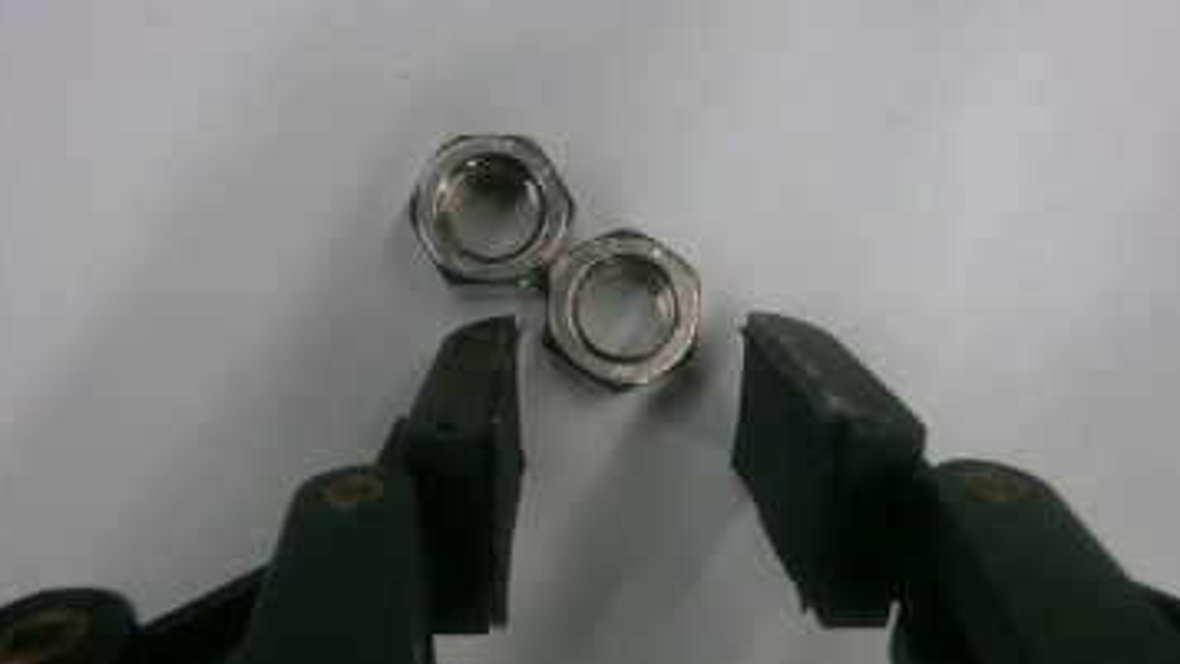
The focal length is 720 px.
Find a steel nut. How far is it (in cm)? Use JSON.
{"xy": [623, 256], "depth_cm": 9.8}
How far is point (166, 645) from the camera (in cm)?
6.2
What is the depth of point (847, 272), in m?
0.11
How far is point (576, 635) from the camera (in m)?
0.11
